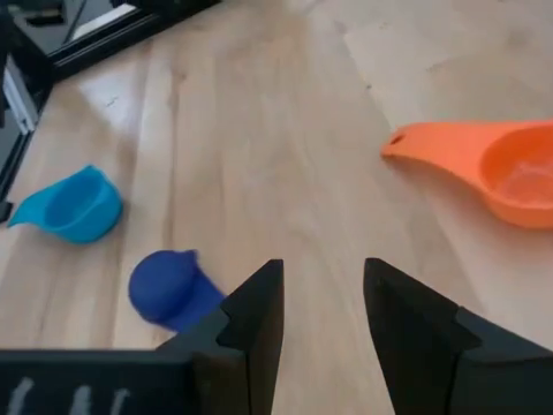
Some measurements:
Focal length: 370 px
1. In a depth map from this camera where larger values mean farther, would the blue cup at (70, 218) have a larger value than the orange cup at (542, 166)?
Yes.
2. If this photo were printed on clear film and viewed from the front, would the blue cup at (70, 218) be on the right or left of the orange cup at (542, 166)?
Left.
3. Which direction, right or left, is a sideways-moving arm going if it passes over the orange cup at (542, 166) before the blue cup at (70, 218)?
Left.
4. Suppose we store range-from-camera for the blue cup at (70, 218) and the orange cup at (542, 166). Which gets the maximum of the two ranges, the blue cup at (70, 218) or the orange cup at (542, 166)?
The blue cup.
